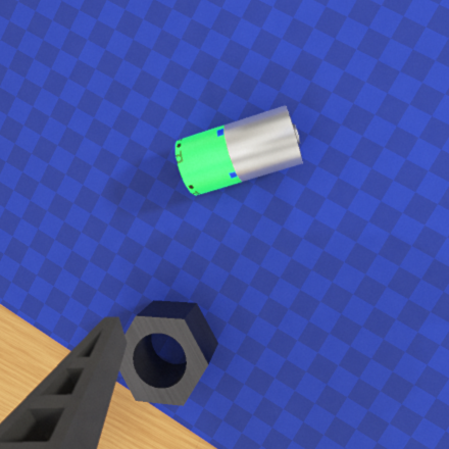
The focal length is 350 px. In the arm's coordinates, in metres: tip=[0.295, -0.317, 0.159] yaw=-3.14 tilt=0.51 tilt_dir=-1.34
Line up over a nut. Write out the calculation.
Nut: at (156, 370)
Going straight down, the gripper lands at: (292, 264)
Error right in the picture ~ -0.065 m
Error up in the picture ~ -0.049 m
Picture right, in the arm's axes = (cos(yaw), sin(yaw)) = (cos(-3.14), sin(-3.14)) = (-1.000, -0.002)
Picture up, in the arm's axes = (-sin(yaw), cos(yaw)) = (0.002, -1.000)
Move = error right * picture right + error up * picture up = -0.065 * (-1.000, -0.002) + (-0.049) * (0.002, -1.000) = (0.065, 0.049) m
New position = tip + move = (0.295, -0.317) + (0.065, 0.049) = (0.360, -0.268) m
Length of the move = sqrt(0.065**2 + 0.049**2) = 0.081 m
Lined up already (within 0.02 m)? 0.081 >= 0.02, so no
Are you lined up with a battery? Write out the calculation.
Battery: at (239, 151)
Going straight down, the gripper lands at: (292, 264)
Error right in the picture ~ -0.020 m
Error up in the picture ~ 0.052 m
Picture right, in the arm's axes = (cos(yaw), sin(yaw)) = (cos(-3.14), sin(-3.14)) = (-1.000, -0.002)
Picture up, in the arm's axes = (-sin(yaw), cos(yaw)) = (0.002, -1.000)
Move = error right * picture right + error up * picture up = -0.020 * (-1.000, -0.002) + 0.052 * (0.002, -1.000) = (0.020, -0.052) m
New position = tip + move = (0.295, -0.317) + (0.020, -0.052) = (0.315, -0.369) m
Length of the move = sqrt(0.020**2 + (-0.052)**2) = 0.056 m
Lined up (within 0.02 m)? 0.056 >= 0.02, so no
